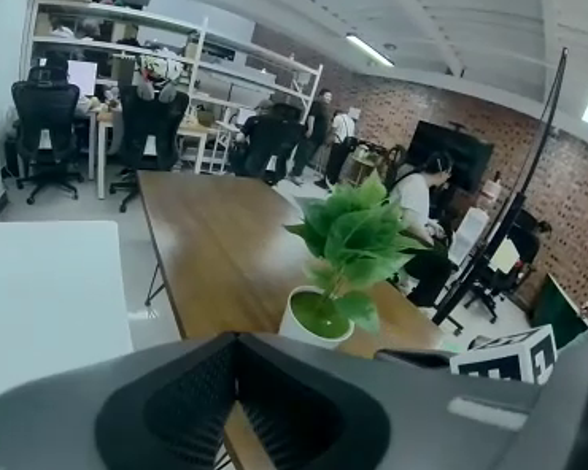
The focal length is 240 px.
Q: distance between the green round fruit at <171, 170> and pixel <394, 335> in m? not in the image
